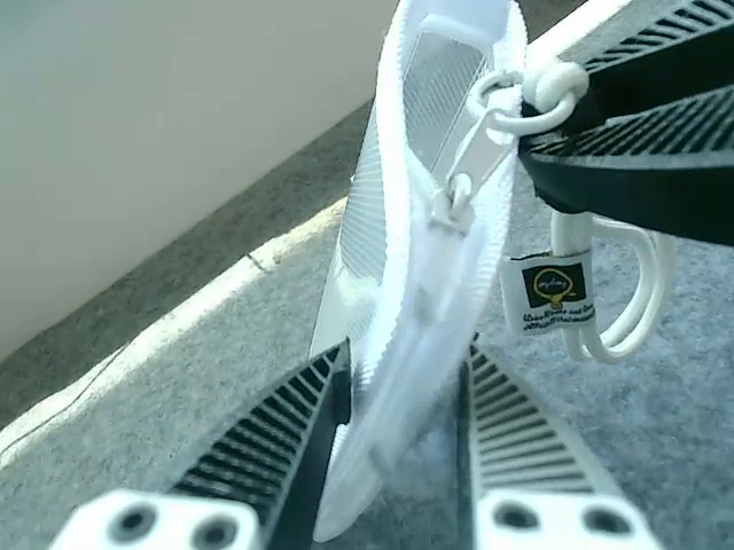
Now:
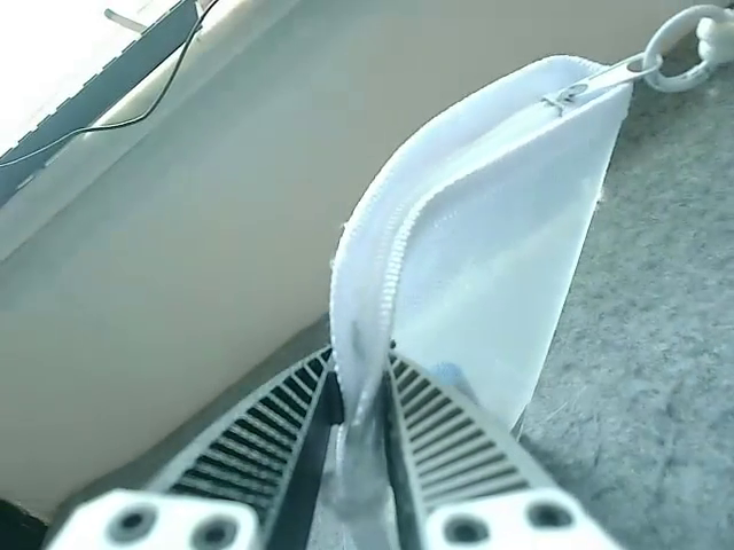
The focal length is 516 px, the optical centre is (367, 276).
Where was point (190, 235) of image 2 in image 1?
out of view
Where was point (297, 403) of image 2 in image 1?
on the gripper
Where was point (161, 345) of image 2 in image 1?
out of view
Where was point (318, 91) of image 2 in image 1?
[35, 48]
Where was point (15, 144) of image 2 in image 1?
out of view
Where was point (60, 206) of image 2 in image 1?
out of view
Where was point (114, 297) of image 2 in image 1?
out of view
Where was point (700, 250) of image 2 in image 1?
hidden
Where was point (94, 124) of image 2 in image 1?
out of view
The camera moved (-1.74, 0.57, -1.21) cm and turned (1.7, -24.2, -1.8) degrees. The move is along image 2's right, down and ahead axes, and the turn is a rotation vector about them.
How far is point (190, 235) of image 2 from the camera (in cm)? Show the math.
Match in image 1: out of view, so can't triangulate
Depth by eye ≈ 51.2 cm
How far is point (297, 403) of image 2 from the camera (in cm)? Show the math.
Match in image 1: it moves with the camera, so can't triangulate
Depth by eye ≈ 10.8 cm
